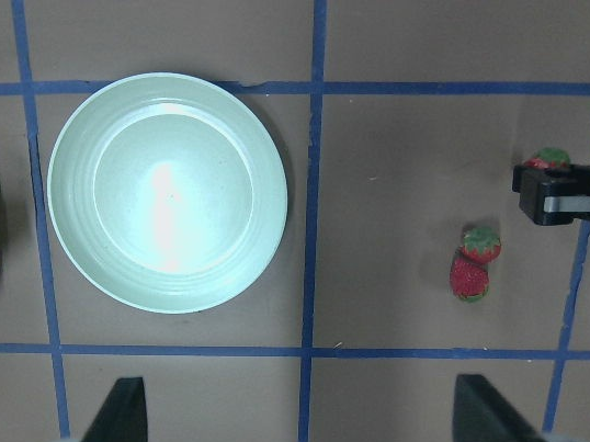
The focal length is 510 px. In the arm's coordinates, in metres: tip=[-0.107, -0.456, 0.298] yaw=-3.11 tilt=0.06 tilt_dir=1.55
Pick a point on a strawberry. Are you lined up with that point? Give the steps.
Strawberry: at (480, 246)
Spot straight below the gripper: (284, 221)
Offset right in the image ≈ 0.163 m
Offset up in the image ≈ -0.022 m
Image right, in the arm's axes = (cos(yaw), sin(yaw)) = (cos(-3.11), sin(-3.11)) = (-1.000, -0.032)
Image up, in the arm's axes = (-sin(yaw), cos(yaw)) = (0.032, -1.000)
Move = offset right × image right + offset up × image up = 0.163 × (-1.000, -0.032) + (-0.022) × (0.032, -1.000) = (-0.164, 0.017) m
New position = tip + move = (-0.107, -0.456) + (-0.164, 0.017) = (-0.271, -0.439) m
Distance to move = √((-0.164)² + 0.017²) = 0.165 m
Lined up (within 0.02 m)? 0.165 ≥ 0.02, so no
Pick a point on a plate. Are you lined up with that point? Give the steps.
Plate: at (167, 189)
Spot straight below the gripper: (284, 221)
Offset right in the image ≈ -0.099 m
Offset up in the image ≈ 0.026 m
Image right, in the arm's axes = (cos(yaw), sin(yaw)) = (cos(-3.11), sin(-3.11)) = (-1.000, -0.032)
Image up, in the arm's axes = (-sin(yaw), cos(yaw)) = (0.032, -1.000)
Move = offset right × image right + offset up × image up = -0.099 × (-1.000, -0.032) + 0.026 × (0.032, -1.000) = (0.100, -0.023) m
New position = tip + move = (-0.107, -0.456) + (0.100, -0.023) = (-0.007, -0.479) m
Distance to move = √(0.100² + (-0.023)²) = 0.103 m
Lined up (within 0.02 m)? 0.103 ≥ 0.02, so no
